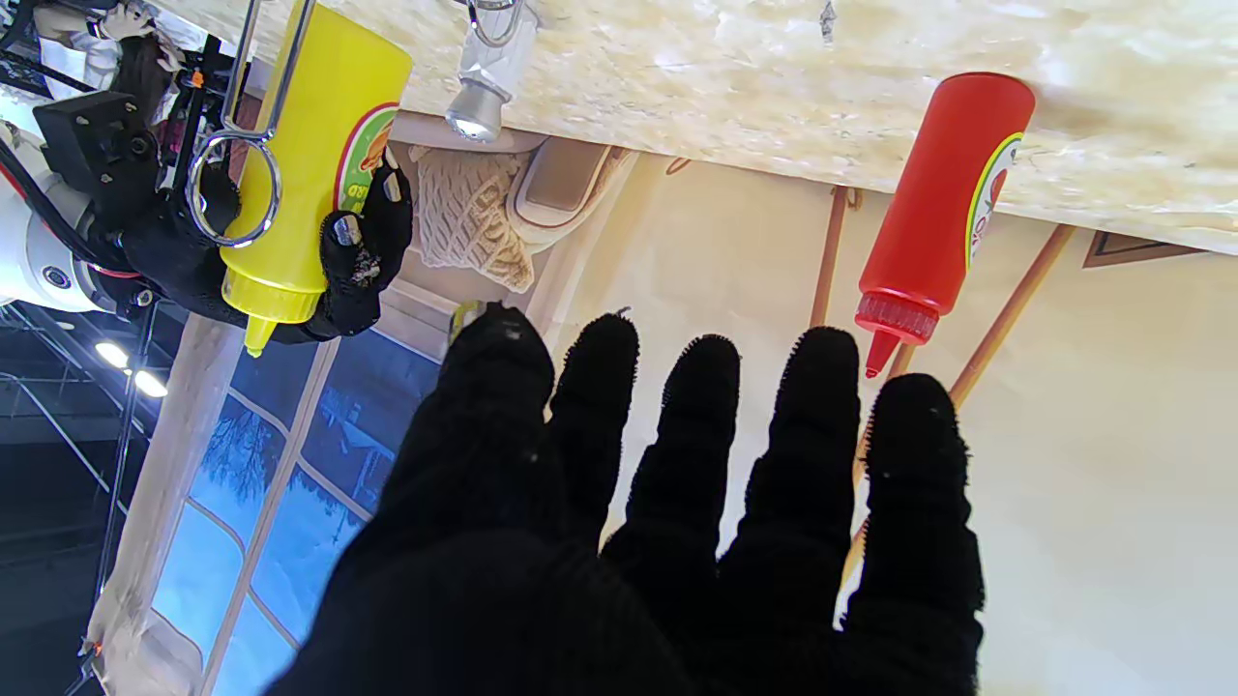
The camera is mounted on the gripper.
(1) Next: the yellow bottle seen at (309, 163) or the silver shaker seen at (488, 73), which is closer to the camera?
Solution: The yellow bottle.
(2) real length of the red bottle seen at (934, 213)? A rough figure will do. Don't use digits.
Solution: One hundred fifty-eight millimetres.
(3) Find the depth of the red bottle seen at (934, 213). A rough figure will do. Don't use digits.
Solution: Two hundred sixty-three millimetres.
